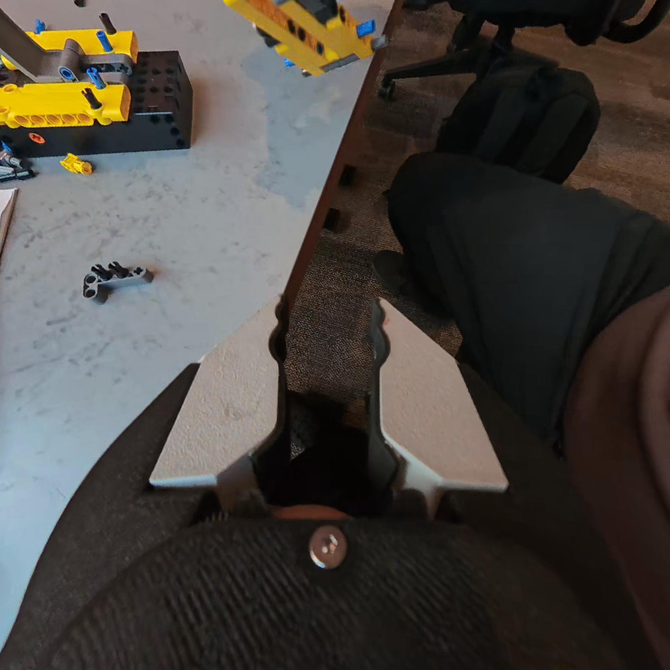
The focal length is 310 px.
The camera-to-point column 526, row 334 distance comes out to 29.2cm.
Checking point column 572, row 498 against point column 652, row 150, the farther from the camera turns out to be point column 652, row 150.
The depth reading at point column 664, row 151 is 114.0cm.
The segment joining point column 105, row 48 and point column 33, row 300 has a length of 15.2cm.
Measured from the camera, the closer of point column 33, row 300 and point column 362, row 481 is point column 33, row 300.
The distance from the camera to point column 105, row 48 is 17.7cm.
